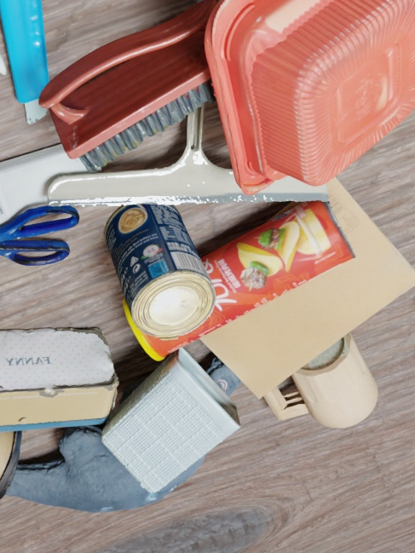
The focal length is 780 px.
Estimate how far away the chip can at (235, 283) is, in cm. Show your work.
Edges: (132, 332), (336, 223)
True size parallel to the image plane ~ 21.9 cm
Size in pixels = sqrt((336 - 132)**2 + (332 - 223)**2) = 231 px
Depth = focal length * true size / size in pixels = 780 * 21.9 / 231 = 73.9 cm
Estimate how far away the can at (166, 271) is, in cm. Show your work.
Edges: (135, 204), (184, 334)
True size parallel to the image plane ~ 12.3 cm
Size in pixels = sqrt((184 - 135)**2 + (334 - 204)**2) = 139 px
Depth = focal length * true size / size in pixels = 780 * 12.3 / 139 = 69.0 cm
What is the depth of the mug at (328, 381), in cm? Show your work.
Edges: (275, 416), (361, 354)
True size parallel to the image plane ~ 12.0 cm
Size in pixels = sqrt((361 - 275)**2 + (416 - 354)**2) = 106 px
Depth = focal length * true size / size in pixels = 780 * 12.0 / 106 = 88.3 cm
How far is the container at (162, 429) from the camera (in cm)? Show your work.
Edges: (122, 465), (214, 381)
True size parallel to the image plane ~ 12.5 cm
Size in pixels = sqrt((214 - 122)**2 + (465 - 381)**2) = 125 px
Depth = focal length * true size / size in pixels = 780 * 12.5 / 125 = 78.0 cm
